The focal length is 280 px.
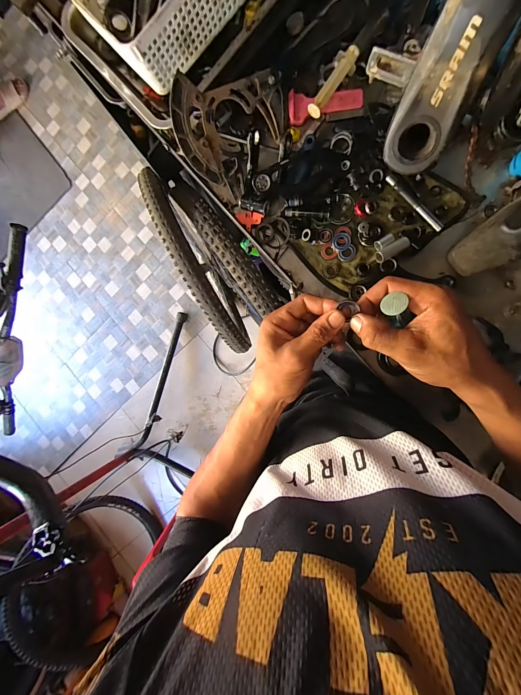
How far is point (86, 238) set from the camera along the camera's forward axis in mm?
1511

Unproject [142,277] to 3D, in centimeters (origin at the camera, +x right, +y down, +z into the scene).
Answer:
(-61.8, -36.5, 149.4)

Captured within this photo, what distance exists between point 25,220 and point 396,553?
2068mm

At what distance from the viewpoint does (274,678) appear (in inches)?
5.90

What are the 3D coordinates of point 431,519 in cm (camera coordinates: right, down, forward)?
(12.1, 12.2, 20.2)

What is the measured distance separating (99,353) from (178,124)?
140.5 centimetres

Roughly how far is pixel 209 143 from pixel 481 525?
56.2 cm

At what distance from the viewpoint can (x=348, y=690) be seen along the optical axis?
0.14 m

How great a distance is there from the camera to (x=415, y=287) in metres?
0.25

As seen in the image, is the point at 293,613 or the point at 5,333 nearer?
the point at 293,613

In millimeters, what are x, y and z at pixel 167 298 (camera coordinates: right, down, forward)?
(-476, -250, 1457)

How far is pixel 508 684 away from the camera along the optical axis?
12.7cm

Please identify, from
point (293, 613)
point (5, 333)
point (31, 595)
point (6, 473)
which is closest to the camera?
point (293, 613)

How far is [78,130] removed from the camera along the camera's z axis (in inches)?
57.36

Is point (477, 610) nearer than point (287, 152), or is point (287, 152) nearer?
point (477, 610)

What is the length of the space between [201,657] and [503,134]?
693 mm

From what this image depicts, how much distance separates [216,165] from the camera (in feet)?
1.54

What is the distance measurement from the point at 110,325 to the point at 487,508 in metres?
1.66

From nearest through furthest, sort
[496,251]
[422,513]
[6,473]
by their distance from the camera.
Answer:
1. [422,513]
2. [496,251]
3. [6,473]

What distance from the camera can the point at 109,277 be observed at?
1.51 m

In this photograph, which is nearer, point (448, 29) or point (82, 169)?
point (448, 29)

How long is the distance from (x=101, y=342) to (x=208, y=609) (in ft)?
5.25

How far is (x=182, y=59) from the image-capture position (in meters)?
0.41
